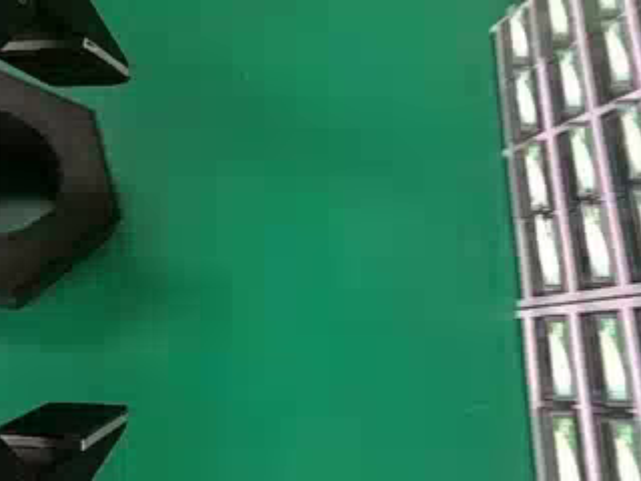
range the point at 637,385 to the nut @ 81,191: 377 mm
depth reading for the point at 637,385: 304 mm
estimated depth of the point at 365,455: 281 mm
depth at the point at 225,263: 260 mm
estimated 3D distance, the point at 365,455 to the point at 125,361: 163 mm
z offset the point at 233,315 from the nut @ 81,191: 67 mm
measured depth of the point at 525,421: 372 mm
